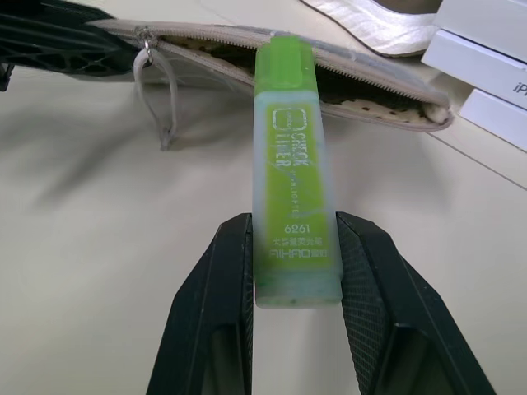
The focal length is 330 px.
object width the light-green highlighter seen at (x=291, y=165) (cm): 2.2
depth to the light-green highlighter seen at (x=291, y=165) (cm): 9.8
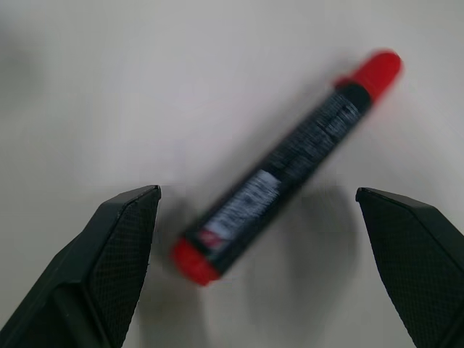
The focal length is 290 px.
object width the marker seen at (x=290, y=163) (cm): 1.7
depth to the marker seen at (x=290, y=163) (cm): 9.9
